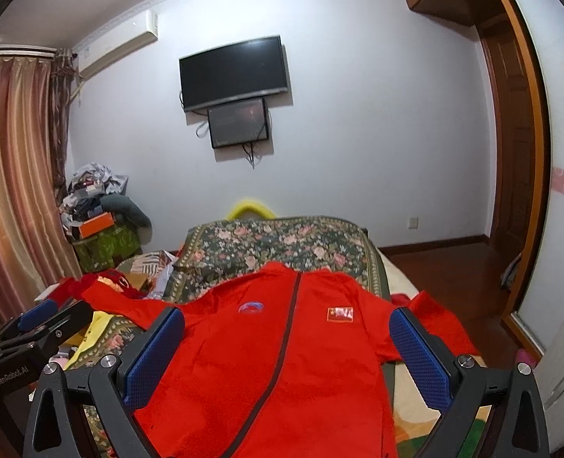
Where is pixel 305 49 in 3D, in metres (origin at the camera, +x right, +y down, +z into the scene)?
(0.155, -1.216, 1.301)

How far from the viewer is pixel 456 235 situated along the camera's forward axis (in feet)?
5.723

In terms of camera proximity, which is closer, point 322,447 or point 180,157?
point 322,447

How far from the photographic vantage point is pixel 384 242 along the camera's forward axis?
1780mm

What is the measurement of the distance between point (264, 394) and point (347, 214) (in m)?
1.532

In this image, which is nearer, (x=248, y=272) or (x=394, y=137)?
(x=248, y=272)

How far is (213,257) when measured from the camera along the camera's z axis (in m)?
0.814

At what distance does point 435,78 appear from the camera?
130.2 centimetres

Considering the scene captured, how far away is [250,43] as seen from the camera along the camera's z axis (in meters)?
1.228

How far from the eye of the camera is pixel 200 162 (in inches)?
62.57

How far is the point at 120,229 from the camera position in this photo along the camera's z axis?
1.518 m

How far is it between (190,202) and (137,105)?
2.928ft

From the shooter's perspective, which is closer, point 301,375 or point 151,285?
point 301,375

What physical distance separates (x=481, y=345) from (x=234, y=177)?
181.4 centimetres

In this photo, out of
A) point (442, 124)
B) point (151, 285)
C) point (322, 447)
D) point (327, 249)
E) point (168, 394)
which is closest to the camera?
point (322, 447)

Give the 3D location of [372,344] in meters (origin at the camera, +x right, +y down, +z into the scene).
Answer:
(0.173, 0.219, 0.402)

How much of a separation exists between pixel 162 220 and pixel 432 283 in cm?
203.3

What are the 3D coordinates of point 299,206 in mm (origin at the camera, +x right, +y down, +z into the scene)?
(121, -162, 1692)

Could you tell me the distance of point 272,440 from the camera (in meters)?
0.205

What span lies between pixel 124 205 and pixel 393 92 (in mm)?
2078

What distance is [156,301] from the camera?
67.0 centimetres

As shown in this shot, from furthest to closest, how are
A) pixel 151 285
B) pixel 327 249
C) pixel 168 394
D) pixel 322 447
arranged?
1. pixel 151 285
2. pixel 327 249
3. pixel 168 394
4. pixel 322 447

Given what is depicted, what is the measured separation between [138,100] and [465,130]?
2.570 metres
